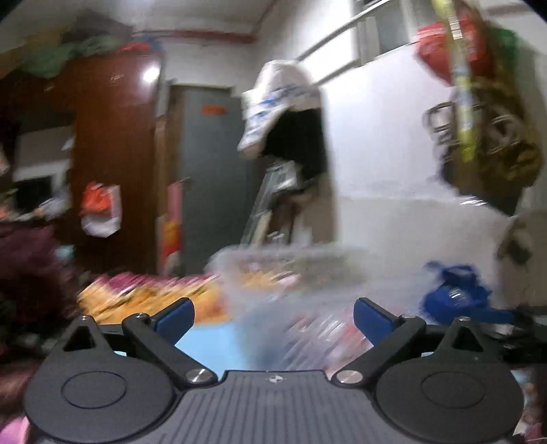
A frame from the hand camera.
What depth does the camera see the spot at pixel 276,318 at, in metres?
About 0.221 metres.
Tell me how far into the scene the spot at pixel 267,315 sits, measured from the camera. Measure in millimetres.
219 millimetres from the camera.
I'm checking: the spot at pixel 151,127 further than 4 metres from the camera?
No.
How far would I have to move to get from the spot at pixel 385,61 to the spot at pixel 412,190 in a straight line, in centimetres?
62.8 centimetres or so.
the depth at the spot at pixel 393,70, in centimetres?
Its depth is about 83.6 centimetres.
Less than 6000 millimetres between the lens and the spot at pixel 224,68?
Yes.
